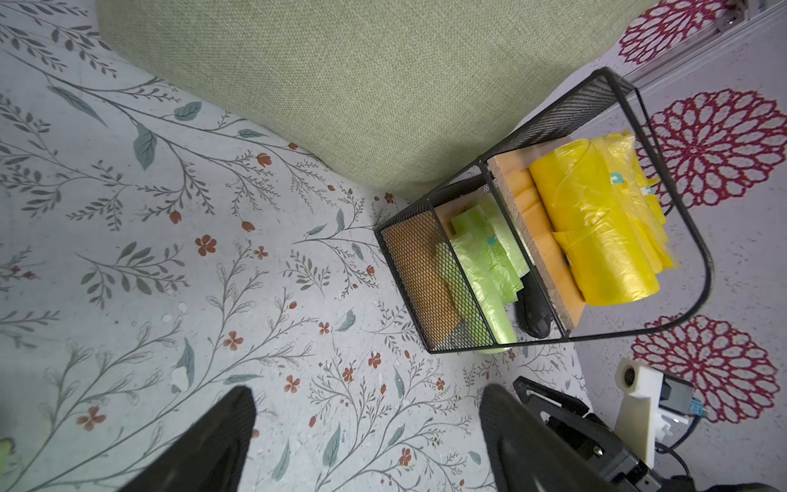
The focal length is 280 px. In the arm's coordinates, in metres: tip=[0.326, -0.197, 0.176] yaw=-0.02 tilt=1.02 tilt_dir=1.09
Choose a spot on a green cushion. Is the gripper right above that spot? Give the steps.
Green cushion: at (394, 86)
Going straight down, the gripper lands at: (252, 382)
Offset right in the picture ≈ 0.038 m
Offset up in the picture ≈ 0.196 m
Picture right, in the arm's axes = (cos(yaw), sin(yaw)) = (cos(-0.02), sin(-0.02)) = (1.000, -0.020)
Picture up, in the arm's axes = (-sin(yaw), cos(yaw)) = (0.020, 1.000)
Move = offset right * picture right + offset up * picture up = 0.038 * (1.000, -0.020) + 0.196 * (0.020, 1.000) = (0.042, 0.195) m
Target = tip + move = (0.326, -0.197) + (0.042, 0.195) = (0.368, -0.002) m
Length of the move = sqrt(0.042^2 + 0.195^2) = 0.199 m
Lined up (within 0.02 m)? 0.199 >= 0.02, so no
